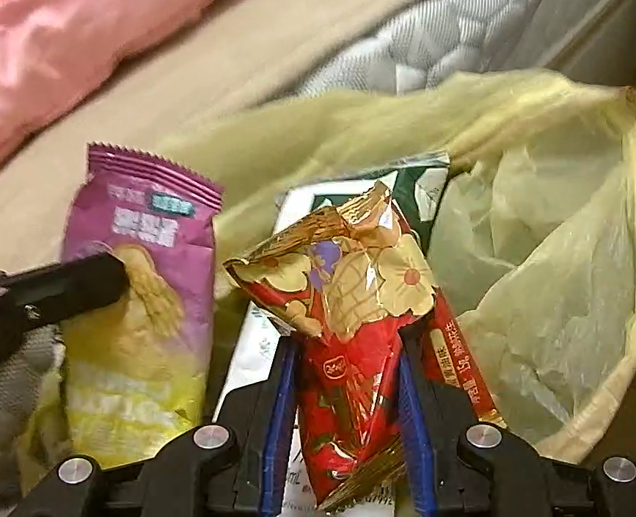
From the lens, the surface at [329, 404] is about 110 millimetres away.
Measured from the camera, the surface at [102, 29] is 280 millimetres away.
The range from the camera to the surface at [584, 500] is 62 millimetres.
